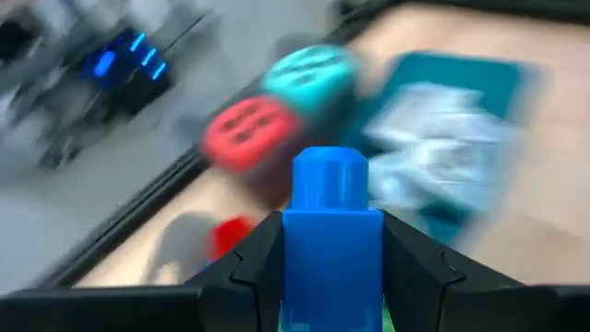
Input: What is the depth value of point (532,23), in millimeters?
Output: 393 millimeters
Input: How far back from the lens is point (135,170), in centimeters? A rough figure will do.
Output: 182 centimeters
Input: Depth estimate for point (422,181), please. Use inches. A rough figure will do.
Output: 9 inches
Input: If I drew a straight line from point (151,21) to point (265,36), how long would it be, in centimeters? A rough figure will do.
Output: 84 centimeters
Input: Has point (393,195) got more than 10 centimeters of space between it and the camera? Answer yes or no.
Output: yes
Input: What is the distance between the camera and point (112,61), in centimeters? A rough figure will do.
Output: 204 centimeters
